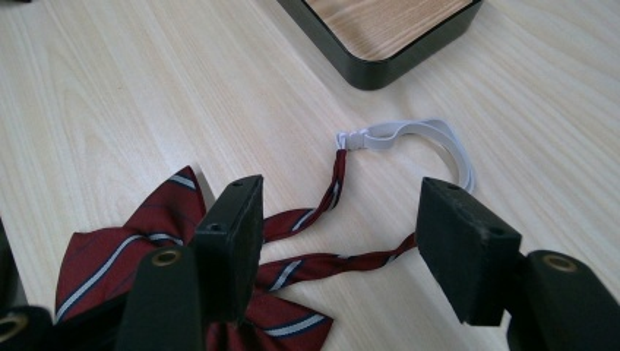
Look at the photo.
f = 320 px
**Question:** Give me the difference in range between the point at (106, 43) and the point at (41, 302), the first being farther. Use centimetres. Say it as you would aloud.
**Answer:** Five centimetres.

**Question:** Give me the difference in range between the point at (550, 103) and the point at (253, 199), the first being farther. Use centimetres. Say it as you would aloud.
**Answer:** Ten centimetres.

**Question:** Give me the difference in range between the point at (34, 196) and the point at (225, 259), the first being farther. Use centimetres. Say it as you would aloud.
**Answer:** Thirteen centimetres.

